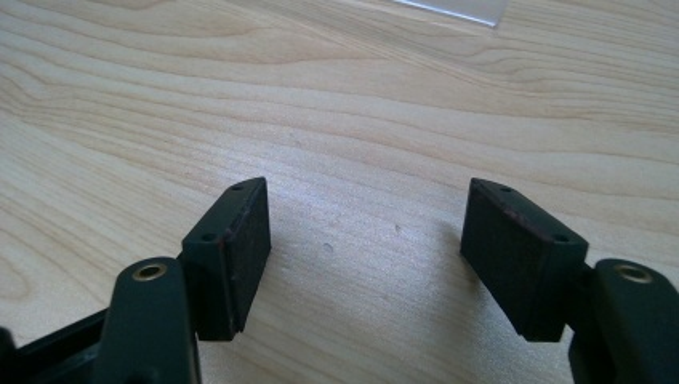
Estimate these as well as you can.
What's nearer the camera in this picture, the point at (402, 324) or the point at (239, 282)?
the point at (239, 282)

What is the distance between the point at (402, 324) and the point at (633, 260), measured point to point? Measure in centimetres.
7.3 centimeters

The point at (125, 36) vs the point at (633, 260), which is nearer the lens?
the point at (633, 260)

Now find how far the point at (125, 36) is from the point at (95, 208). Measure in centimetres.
8.6 centimeters

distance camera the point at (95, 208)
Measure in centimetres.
11.2 centimeters

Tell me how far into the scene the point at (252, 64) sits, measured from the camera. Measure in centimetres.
14.3 centimeters

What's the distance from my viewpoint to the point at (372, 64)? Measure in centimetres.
14.3 centimeters

